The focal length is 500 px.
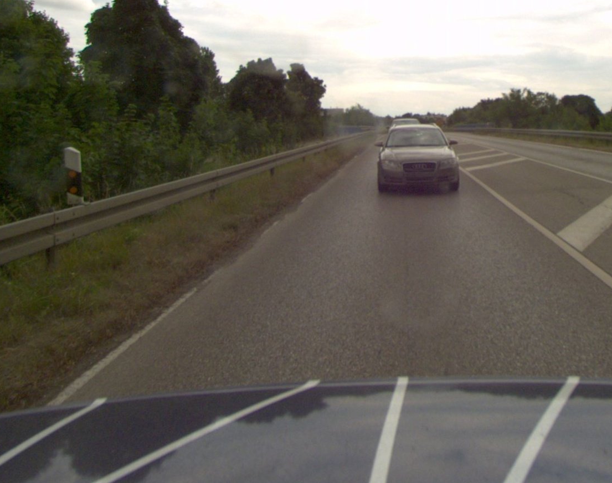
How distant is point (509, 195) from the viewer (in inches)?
395

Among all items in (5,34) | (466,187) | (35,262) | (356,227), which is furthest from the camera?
(5,34)

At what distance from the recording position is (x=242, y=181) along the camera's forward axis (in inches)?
403

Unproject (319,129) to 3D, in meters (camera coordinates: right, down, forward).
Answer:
(1.42, -10.64, 47.98)

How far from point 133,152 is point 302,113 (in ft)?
124

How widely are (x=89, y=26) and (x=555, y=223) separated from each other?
18503 mm

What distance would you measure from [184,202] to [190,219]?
24.4 inches

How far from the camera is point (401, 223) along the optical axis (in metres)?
8.10

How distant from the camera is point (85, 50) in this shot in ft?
64.1

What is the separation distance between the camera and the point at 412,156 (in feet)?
33.9

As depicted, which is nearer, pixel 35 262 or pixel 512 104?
pixel 35 262

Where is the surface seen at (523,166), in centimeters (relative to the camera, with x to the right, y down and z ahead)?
(713, -232, 1546)

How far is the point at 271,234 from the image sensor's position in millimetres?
7941

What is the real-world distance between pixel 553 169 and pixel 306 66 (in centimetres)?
3865

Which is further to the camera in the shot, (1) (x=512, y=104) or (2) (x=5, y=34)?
(1) (x=512, y=104)

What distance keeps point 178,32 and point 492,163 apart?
13130 mm

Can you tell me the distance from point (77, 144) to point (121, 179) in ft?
3.58

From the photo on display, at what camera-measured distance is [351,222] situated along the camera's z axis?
851cm

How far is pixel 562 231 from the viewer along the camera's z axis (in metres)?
6.79

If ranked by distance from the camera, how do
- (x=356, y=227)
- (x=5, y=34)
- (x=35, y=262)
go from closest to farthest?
(x=35, y=262), (x=356, y=227), (x=5, y=34)

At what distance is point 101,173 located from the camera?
948 cm

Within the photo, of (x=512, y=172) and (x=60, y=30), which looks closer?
(x=512, y=172)

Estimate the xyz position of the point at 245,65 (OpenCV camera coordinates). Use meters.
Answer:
(-4.83, -14.19, 40.63)
